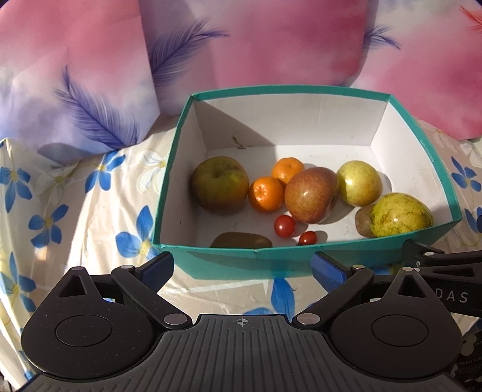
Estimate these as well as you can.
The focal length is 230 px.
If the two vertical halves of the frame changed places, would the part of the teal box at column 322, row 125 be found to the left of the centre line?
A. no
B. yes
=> B
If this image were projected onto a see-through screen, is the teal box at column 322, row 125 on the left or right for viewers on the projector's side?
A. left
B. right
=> B
